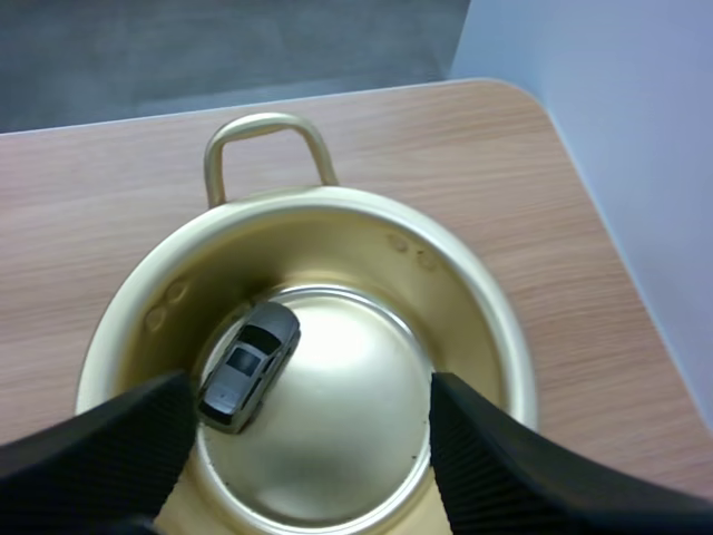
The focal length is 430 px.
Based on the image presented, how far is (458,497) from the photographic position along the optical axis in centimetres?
9.1

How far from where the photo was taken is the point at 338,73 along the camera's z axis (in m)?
1.300

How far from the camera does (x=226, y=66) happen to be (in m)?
1.279

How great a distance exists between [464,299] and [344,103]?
18.2 cm

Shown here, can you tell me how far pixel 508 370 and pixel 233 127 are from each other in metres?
0.145

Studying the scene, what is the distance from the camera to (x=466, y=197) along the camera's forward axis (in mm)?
278

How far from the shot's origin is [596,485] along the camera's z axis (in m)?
0.062

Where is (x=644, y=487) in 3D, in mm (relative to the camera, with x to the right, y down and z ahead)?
(41, 31, 62)

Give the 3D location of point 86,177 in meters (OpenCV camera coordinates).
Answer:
(-0.167, -0.058, 0.262)

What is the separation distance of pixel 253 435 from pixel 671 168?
25.4 centimetres

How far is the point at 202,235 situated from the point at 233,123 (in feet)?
0.157

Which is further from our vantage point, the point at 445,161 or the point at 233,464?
the point at 445,161

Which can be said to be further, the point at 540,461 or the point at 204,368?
the point at 204,368

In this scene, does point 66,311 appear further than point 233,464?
Yes

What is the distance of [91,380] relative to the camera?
0.151 m

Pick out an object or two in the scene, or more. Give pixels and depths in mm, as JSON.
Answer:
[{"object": "gold pot", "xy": [467, 289], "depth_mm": 176}, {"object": "wooden table", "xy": [101, 200], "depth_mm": 257}, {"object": "small grey toy car", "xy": [247, 365], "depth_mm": 210}]

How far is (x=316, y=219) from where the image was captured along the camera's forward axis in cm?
19.5

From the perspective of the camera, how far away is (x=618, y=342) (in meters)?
0.246
